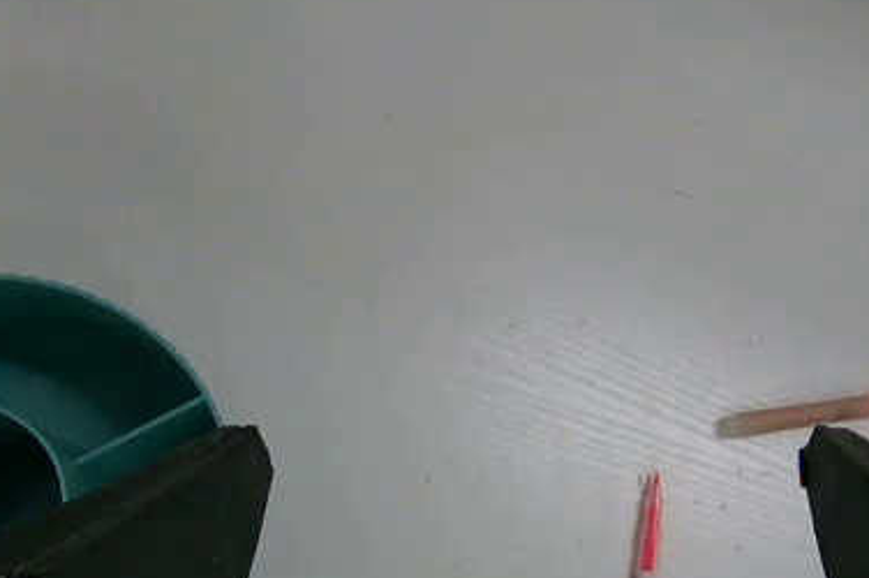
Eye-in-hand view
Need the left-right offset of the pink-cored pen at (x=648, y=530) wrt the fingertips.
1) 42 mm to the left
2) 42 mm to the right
2
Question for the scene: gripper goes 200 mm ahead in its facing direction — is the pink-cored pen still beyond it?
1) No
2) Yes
1
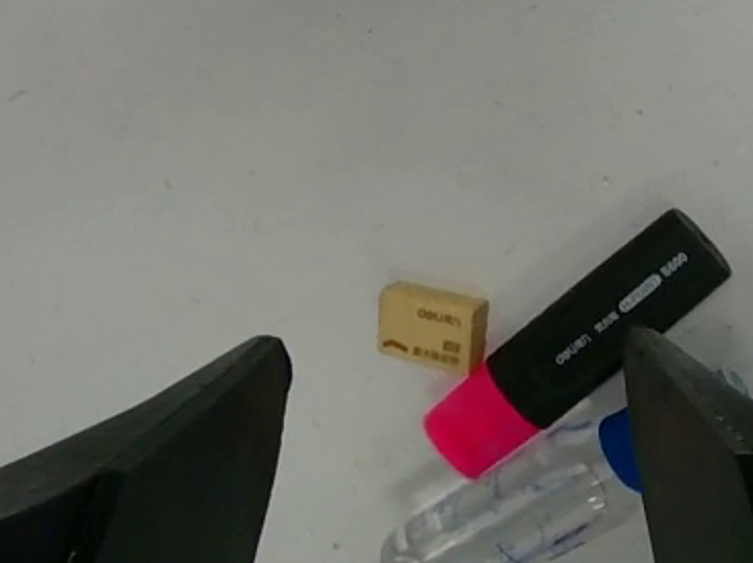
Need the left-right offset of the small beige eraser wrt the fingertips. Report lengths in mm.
9 mm to the left
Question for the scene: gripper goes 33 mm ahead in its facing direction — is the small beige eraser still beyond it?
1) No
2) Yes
2
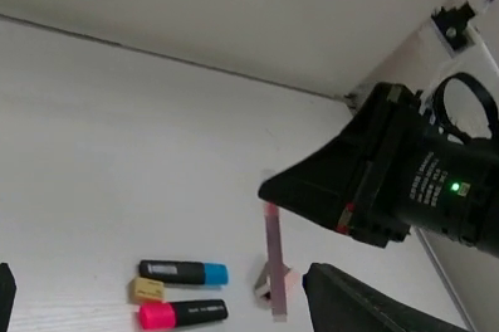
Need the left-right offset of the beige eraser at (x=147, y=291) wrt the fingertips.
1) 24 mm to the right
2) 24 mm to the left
2
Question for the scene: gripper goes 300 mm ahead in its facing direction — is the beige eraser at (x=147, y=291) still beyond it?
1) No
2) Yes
1
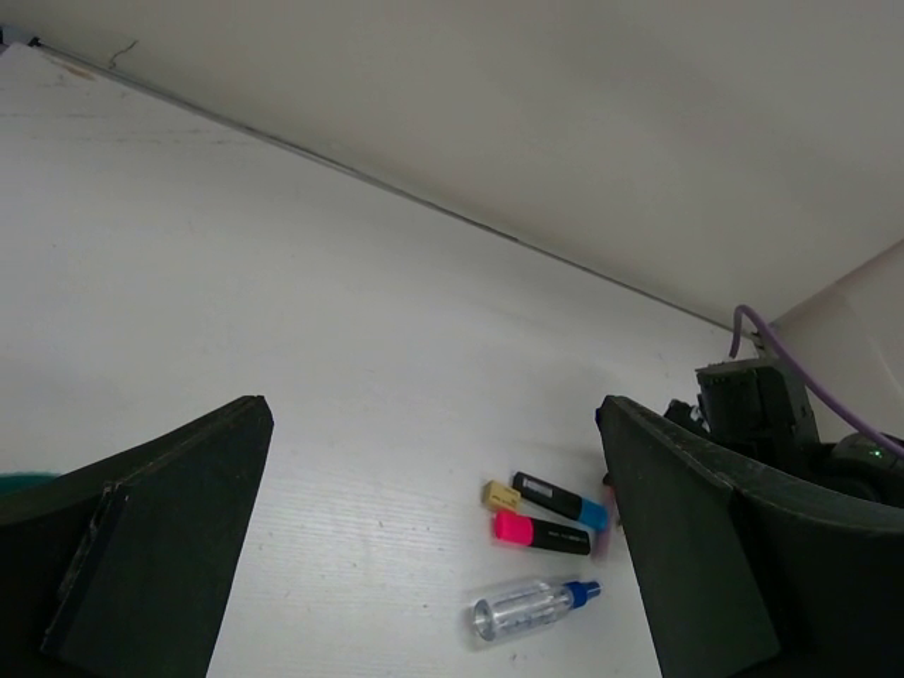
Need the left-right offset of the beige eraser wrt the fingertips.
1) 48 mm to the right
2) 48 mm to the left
1
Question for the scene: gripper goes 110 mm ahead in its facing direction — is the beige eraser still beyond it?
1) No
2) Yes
2
